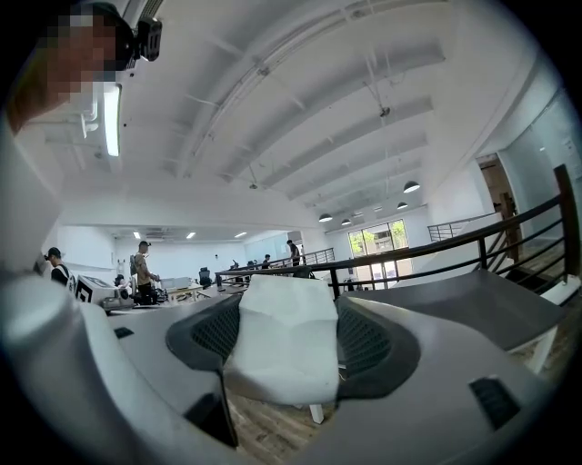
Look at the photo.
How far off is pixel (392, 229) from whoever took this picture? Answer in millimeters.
about 6099 millimeters

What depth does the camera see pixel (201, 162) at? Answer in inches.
about 108.9 inches

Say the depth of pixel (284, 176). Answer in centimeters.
about 443.2 centimeters

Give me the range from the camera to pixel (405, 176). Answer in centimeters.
about 468.7 centimeters

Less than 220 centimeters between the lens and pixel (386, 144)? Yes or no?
no

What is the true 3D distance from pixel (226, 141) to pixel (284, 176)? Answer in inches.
about 87.4 inches

